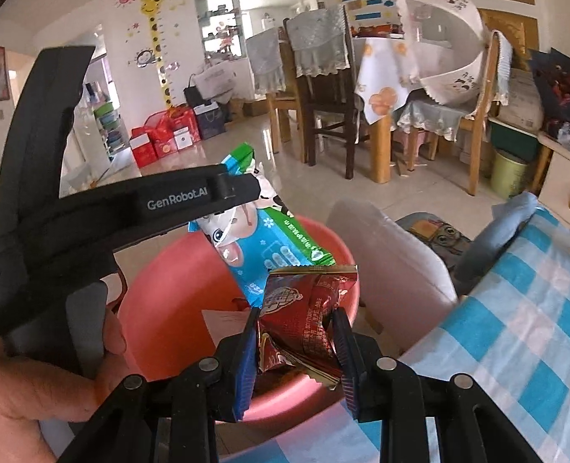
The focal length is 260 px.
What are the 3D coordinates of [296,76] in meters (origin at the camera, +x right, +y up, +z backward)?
(0.048, 0.849, -1.227)

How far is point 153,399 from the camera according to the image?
62 mm

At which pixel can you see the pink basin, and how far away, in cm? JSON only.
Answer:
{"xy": [165, 308], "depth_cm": 24.9}

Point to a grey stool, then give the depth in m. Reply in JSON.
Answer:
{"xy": [392, 262], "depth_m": 0.277}

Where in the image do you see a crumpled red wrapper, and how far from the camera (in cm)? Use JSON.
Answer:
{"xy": [304, 317], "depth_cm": 10.2}

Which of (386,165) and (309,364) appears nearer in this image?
(309,364)

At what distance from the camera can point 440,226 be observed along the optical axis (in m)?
0.574

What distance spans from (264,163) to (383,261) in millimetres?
1624

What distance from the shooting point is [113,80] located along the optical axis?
2059 millimetres

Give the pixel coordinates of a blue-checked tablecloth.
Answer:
[530,350]

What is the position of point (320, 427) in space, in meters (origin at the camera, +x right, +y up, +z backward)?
(0.023, -0.141, -0.146)

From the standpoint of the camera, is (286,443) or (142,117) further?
(142,117)

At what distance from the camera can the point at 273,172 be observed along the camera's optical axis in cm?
163.9

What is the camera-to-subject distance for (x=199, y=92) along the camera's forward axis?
2.601m

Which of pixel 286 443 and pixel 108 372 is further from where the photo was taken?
pixel 286 443

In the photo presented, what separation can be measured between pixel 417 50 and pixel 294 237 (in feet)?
3.864

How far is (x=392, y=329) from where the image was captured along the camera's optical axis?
0.290 metres

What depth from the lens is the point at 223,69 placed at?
2539 millimetres

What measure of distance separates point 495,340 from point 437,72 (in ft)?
4.073

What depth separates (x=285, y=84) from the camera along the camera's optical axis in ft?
4.302

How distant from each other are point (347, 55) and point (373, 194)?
2.266 ft
